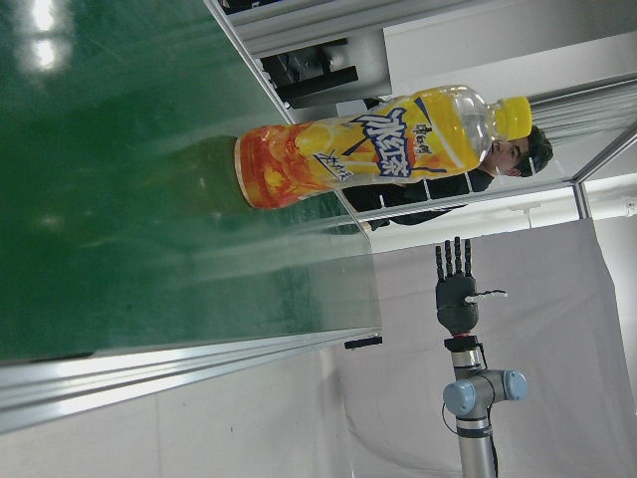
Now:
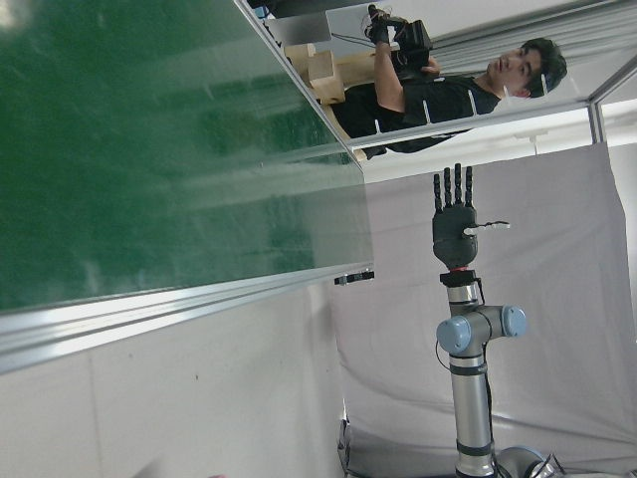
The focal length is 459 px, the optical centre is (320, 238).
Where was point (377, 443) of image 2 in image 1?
out of view
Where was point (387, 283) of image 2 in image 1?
[394, 348]
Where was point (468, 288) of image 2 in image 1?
[471, 353]
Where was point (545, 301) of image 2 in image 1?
[545, 366]
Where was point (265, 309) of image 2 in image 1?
[284, 370]
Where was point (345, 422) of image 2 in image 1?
out of view
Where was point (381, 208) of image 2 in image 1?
[387, 277]
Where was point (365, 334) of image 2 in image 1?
[373, 398]
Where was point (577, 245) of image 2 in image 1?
[572, 313]
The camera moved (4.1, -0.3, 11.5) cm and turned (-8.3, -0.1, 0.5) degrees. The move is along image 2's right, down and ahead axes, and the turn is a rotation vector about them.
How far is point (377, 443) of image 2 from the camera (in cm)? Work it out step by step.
Same point in image 1: out of view, so can't triangulate
Depth ≈ 154.4 cm
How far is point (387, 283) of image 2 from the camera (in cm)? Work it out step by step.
Same point in image 1: (394, 348)
Lens distortion: small
Without the rotation = (394, 348) rotated by (8.3, 0.1, -0.5) degrees = (394, 279)
Parallax in x = 394 - 387 = 7 px, too small to triangulate
Depth ≈ 154.3 cm
